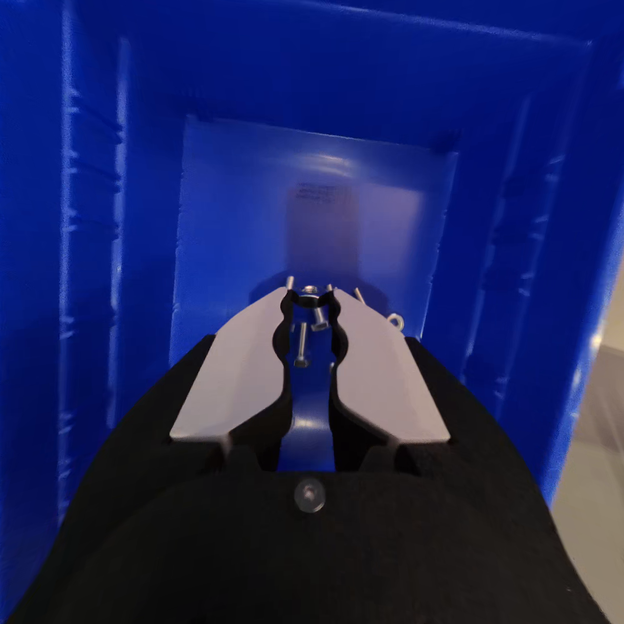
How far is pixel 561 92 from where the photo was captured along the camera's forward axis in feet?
0.36

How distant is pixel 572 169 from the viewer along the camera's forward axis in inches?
3.94

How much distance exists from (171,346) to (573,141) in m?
0.24

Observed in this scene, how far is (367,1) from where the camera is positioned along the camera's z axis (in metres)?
0.10

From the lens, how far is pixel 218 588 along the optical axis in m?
0.04

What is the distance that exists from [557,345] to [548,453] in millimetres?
40

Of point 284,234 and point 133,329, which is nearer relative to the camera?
point 133,329

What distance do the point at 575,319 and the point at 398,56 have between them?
0.431 ft

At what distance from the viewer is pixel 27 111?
92mm

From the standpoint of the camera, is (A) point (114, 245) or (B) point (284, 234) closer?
(A) point (114, 245)

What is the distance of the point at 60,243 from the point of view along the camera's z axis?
0.11 metres

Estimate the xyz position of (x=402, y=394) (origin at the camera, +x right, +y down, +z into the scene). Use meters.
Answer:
(0.025, 0.023, 0.073)

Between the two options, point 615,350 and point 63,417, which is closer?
point 63,417

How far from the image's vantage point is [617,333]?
0.720ft

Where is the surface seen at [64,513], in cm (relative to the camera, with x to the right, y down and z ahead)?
(-12.2, 9.9, 12.9)

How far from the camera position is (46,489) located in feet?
0.39

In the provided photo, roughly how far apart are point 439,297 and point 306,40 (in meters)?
0.15

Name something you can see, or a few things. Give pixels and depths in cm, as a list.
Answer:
- blue bin (118, 202): 13.3 cm
- silver nut (309, 290): 13.6 cm
